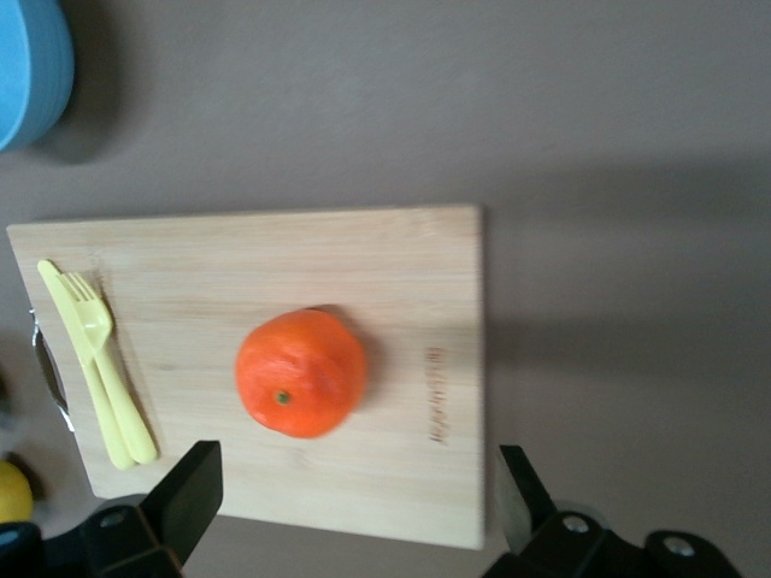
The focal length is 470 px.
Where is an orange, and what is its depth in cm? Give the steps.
Position in the image: (301, 364)
Opposite edges: (255, 418), (345, 328)
Apparent size = √((345 - 255)² + (418 - 328)²) = 127 px
True size ≈ 7.2 cm
Depth = focal length · true size / apparent size = 470 · 7.2 / 127 = 26.6 cm
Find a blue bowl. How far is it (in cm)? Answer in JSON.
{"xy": [36, 42], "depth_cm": 24.3}
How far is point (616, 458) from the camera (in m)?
0.296
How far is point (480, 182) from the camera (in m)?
0.263
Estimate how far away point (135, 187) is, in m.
0.312
